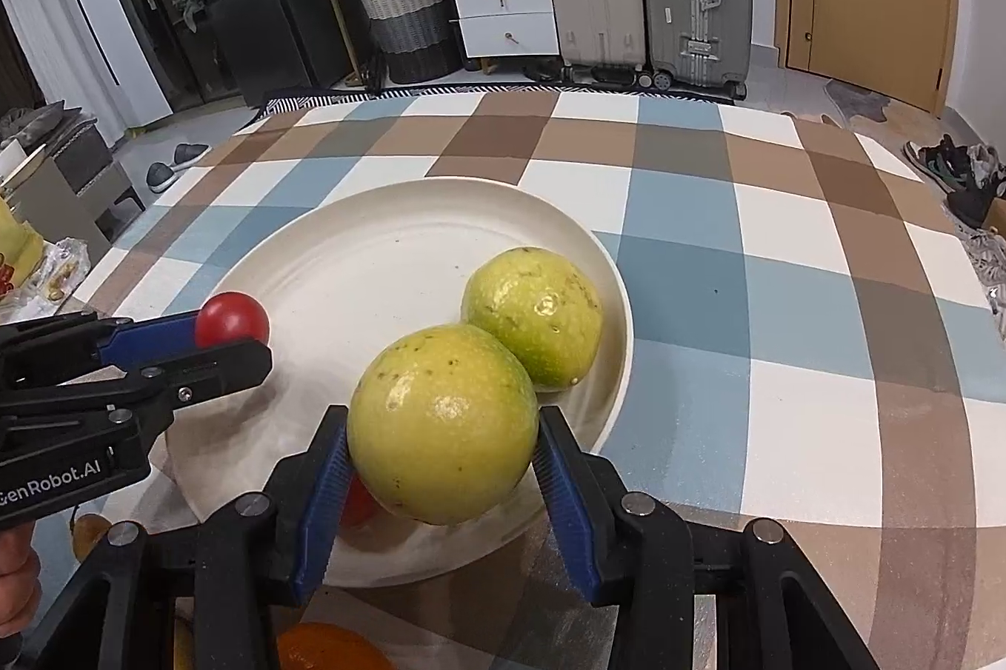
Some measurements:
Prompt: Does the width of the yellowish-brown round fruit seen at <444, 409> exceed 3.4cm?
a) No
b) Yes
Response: b

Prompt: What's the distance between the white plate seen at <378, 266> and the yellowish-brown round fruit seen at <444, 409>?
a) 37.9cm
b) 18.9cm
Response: b

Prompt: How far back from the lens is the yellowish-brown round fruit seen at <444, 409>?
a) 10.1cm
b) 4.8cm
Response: a

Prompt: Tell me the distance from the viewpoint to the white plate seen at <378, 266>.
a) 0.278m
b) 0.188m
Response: a

